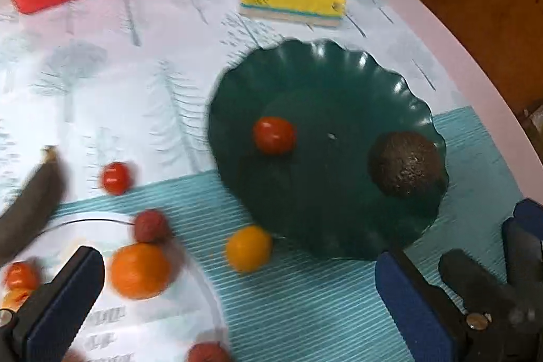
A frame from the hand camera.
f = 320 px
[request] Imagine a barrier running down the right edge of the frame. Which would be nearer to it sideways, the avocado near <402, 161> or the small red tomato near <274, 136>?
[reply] The avocado.
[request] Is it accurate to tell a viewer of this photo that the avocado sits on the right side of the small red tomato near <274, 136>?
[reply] Yes.
